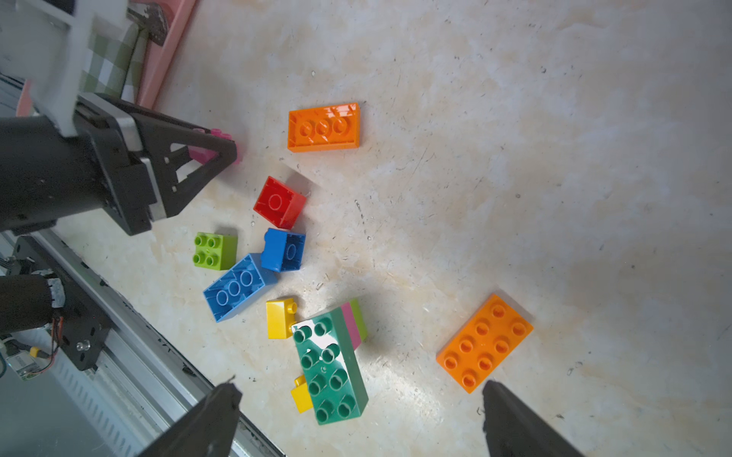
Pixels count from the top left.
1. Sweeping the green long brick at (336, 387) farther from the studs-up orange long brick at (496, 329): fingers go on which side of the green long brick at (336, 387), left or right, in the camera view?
right
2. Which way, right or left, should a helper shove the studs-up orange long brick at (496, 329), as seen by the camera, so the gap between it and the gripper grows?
right
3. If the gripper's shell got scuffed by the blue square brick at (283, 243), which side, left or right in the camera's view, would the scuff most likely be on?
left
